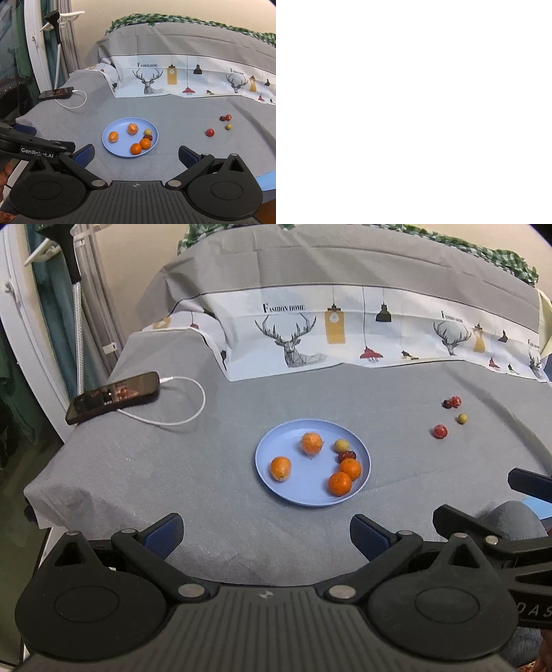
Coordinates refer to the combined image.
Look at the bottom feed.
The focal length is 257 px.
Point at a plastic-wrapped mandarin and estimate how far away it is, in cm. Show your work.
Position in the image: (312, 442)
Opposite edges: (306, 454), (316, 433)
Size in the image = sqrt((316 - 306)**2 + (454 - 433)**2) = 23 px
Real size ~ 4.1 cm
Distance = focal length * real size / size in the image = 257 * 4.1 / 23 = 45.8 cm
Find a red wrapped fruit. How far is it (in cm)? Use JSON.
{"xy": [440, 431], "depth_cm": 45.4}
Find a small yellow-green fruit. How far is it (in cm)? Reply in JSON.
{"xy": [341, 446], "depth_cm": 44.3}
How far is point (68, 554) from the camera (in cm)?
6.9
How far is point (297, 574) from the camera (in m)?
0.310
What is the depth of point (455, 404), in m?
0.526
